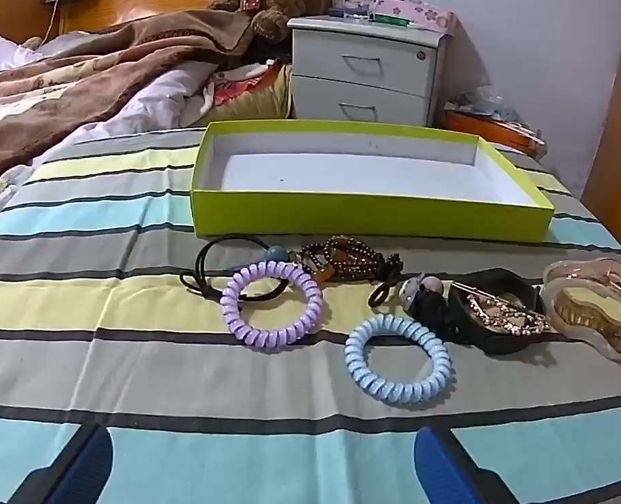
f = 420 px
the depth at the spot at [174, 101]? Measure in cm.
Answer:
It's roughly 75.8 cm from the lens.
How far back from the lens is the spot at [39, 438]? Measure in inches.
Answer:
Looks like 5.6 in.
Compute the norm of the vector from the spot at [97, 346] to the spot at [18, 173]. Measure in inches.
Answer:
17.9 in
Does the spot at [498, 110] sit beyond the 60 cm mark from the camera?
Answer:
yes
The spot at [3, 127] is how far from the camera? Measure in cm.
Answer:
I'd estimate 59.3 cm.
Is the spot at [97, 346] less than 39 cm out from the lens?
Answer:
yes
